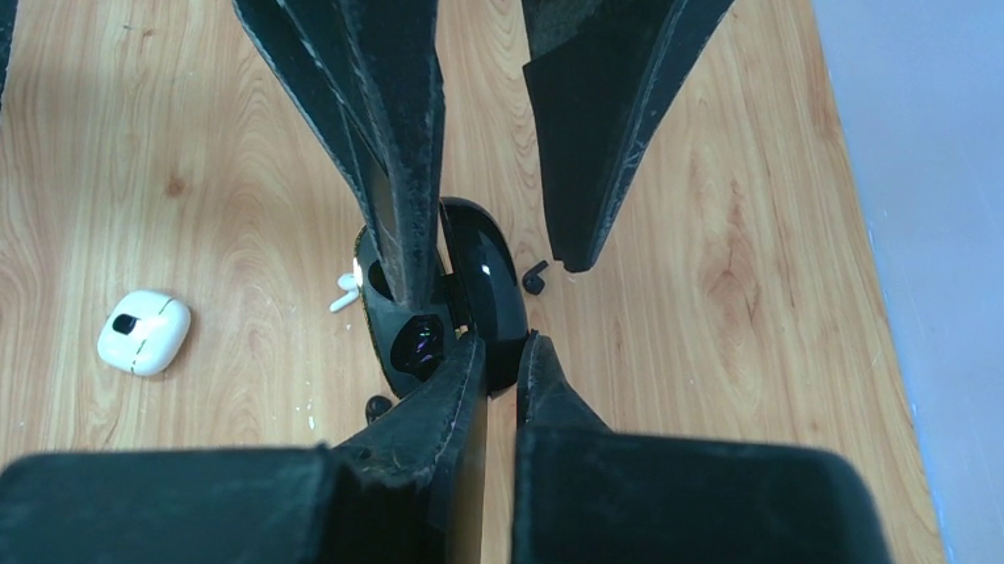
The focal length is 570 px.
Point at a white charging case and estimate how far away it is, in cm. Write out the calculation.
Position in the image: (143, 331)
Opposite edges: (123, 370), (165, 294)
Span in the image = √((165 − 123)² + (370 − 294)²) = 87 px
Physical span ≈ 5.3 cm
Depth = focal length × physical span ÷ span in the image = 570 × 5.3 ÷ 87 = 34.7 cm
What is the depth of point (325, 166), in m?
0.43
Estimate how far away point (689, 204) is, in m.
0.49
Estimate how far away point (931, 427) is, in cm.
46.7
